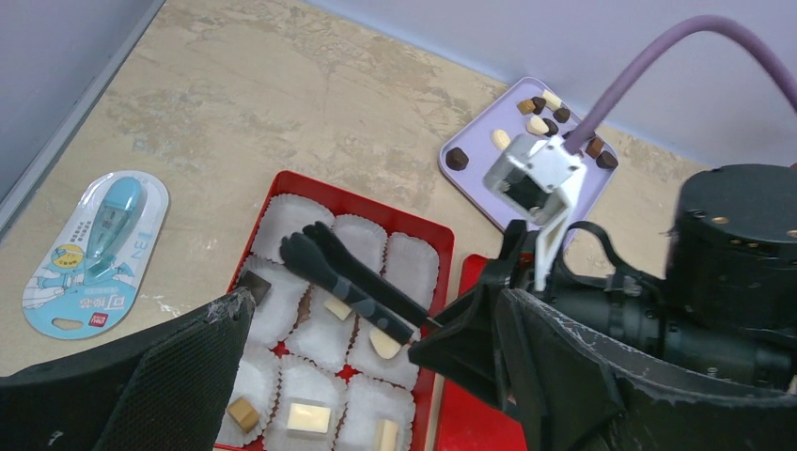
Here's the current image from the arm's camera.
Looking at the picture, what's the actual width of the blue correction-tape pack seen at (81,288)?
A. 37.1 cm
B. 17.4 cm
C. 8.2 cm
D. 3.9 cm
C
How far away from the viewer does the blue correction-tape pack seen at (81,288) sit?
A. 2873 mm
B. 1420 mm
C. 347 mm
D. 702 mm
C
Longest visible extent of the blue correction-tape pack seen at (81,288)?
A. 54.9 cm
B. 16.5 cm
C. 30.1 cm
B
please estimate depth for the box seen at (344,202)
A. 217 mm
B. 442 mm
B
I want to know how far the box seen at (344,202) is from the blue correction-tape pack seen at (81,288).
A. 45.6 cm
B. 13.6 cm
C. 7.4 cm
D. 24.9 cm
D
